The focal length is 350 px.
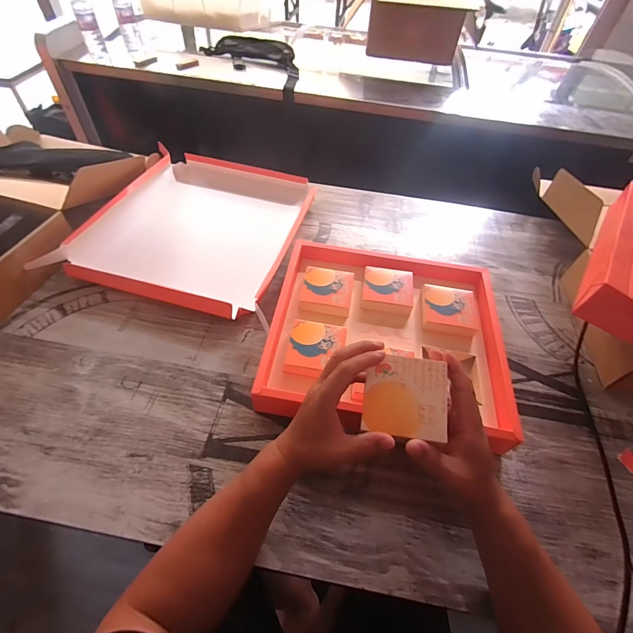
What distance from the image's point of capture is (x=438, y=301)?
60.2 centimetres

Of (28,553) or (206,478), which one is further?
(28,553)

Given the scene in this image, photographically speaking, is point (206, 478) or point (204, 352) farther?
point (204, 352)

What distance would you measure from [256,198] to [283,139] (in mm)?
1041

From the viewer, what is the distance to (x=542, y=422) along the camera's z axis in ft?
1.733

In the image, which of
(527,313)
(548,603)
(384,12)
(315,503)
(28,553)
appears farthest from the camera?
(384,12)

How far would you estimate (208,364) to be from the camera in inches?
21.82

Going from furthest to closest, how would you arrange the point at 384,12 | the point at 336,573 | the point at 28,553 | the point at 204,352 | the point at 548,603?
the point at 384,12 → the point at 28,553 → the point at 204,352 → the point at 336,573 → the point at 548,603

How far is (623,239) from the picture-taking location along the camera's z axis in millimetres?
574

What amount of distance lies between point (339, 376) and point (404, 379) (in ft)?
0.229

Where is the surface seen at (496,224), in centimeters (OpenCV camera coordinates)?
(42.4, -21.6, 81.3)

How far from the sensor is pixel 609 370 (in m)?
0.564

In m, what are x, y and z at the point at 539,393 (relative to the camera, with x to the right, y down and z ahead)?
(0.357, 0.123, 0.554)

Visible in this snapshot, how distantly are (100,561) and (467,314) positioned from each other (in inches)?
47.05

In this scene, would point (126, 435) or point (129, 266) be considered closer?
point (126, 435)

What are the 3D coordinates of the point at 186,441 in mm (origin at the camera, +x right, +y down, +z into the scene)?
(-179, 172, 477)

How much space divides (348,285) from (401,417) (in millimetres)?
295

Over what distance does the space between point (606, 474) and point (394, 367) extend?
36.7cm

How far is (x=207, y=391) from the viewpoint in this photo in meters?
0.525

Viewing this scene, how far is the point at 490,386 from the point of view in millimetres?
524

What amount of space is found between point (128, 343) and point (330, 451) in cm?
39.8

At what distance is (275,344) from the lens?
0.520 meters

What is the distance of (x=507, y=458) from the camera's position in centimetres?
49.3
